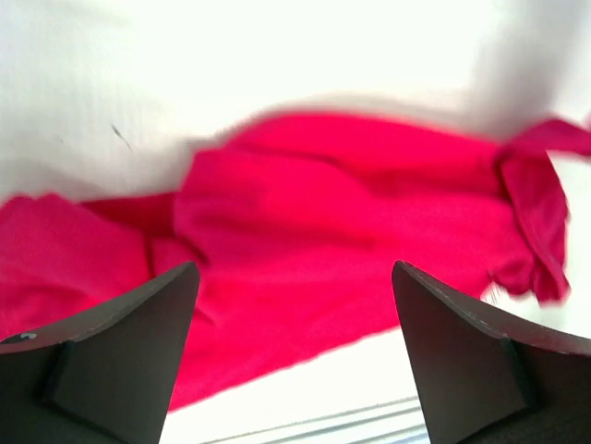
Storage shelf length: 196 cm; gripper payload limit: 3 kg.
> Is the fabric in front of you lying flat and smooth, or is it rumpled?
Rumpled, with folds
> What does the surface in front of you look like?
It is a pale, whitish surface.
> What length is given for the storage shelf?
The storage shelf is listed as 196 cm long.
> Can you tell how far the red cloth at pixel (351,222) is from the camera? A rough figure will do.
28 cm.
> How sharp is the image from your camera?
Rather blurry
